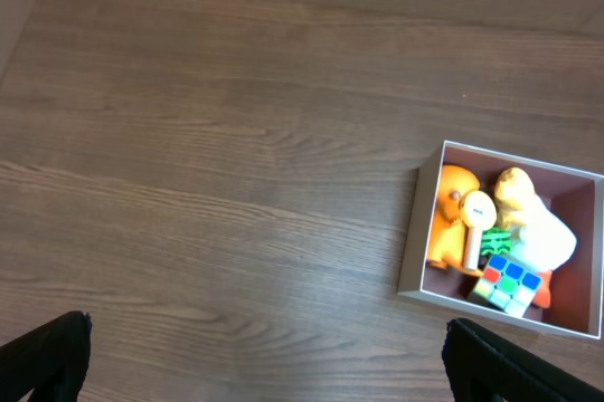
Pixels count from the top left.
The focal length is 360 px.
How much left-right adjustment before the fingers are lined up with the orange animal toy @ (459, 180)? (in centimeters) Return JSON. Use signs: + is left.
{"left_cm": -24.4}
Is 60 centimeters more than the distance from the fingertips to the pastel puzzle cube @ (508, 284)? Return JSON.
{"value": true}
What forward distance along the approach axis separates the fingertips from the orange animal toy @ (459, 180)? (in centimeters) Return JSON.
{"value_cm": 36.1}
